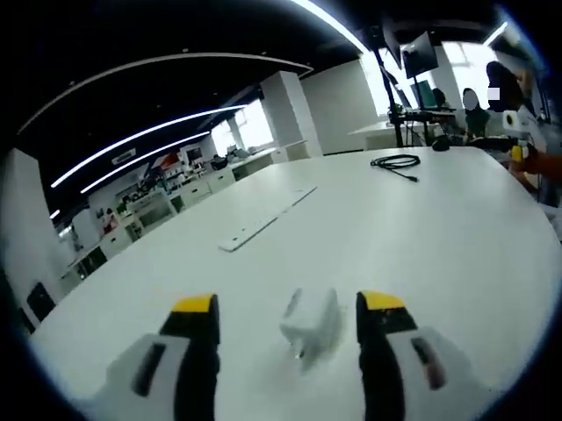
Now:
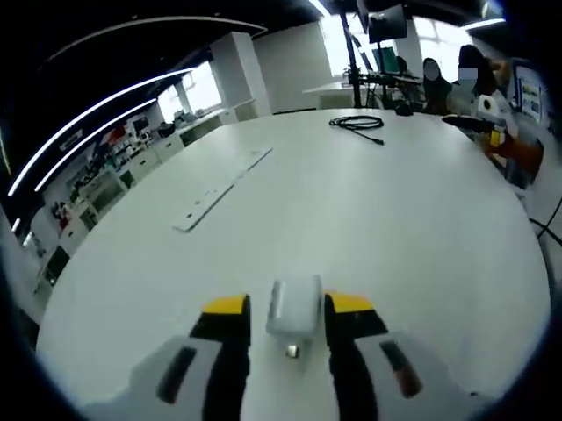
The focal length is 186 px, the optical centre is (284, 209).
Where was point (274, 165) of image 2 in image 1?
[316, 201]
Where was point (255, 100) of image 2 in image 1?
[305, 141]
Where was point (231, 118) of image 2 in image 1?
[282, 158]
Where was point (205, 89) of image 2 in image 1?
[257, 126]
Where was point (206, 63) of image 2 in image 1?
[258, 101]
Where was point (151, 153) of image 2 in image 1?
[203, 183]
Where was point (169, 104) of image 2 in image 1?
[223, 138]
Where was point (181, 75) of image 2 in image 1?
[233, 111]
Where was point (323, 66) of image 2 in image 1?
[368, 105]
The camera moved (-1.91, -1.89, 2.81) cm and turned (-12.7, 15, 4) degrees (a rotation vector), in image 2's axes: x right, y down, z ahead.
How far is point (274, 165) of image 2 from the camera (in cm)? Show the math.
In image 1: (316, 201)
Lens distortion: small
Corrected for the turn = (316, 201) rotated by (12.7, -15, -4) degrees = (265, 158)
Disparity in x = 265 - 274 = -9 px, too small to triangulate
Estimated depth ≈ 37.3 cm
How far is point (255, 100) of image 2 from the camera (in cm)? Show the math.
In image 1: (305, 141)
Lens distortion: too large to triangulate
Estimated depth ≈ 370.5 cm
